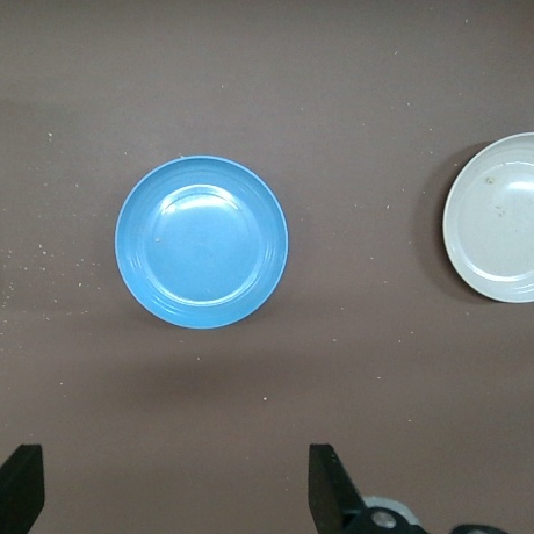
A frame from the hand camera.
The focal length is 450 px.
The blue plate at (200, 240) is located 15.3 inches from the end effector's fingertips.
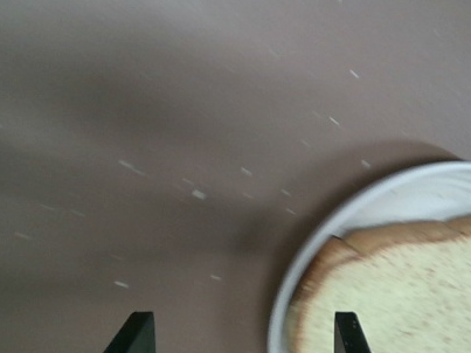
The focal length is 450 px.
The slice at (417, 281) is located 5.9 inches from the end effector's fingertips.
